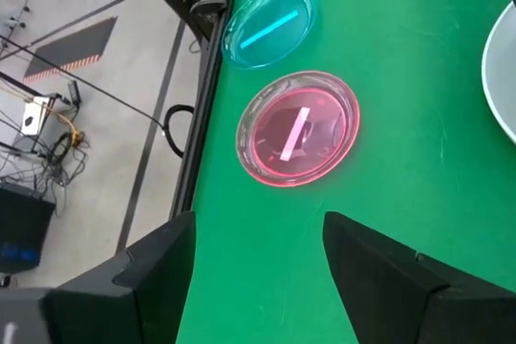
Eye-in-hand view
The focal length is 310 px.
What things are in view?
A pink dish, a teal dish, part of a white round object, a green table, dark gripper fingers, and cables and equipment on the floor.
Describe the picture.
A gripper's dark fingers reach over a green tabletop holding round, see-through dishes, with cables and equipment on the floor to the left.
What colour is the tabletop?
The tabletop is green.
The loose pink plate seen at column 298, row 129: how wide? Reply in plain English.
Probably around 15.3 cm.
